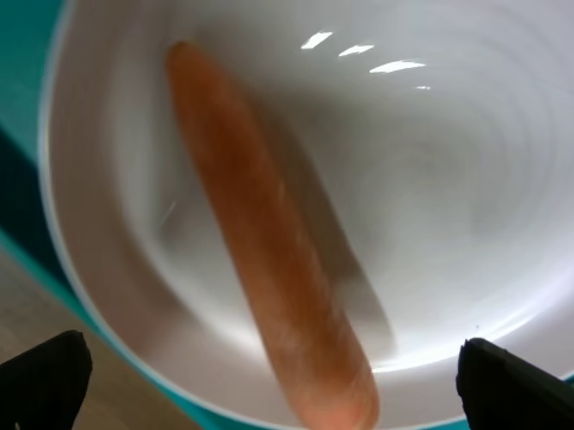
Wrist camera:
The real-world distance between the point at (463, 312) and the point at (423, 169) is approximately seven centimetres.
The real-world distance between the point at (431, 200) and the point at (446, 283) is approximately four centimetres.
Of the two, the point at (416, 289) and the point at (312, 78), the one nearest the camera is the point at (312, 78).
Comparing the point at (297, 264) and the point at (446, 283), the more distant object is the point at (446, 283).
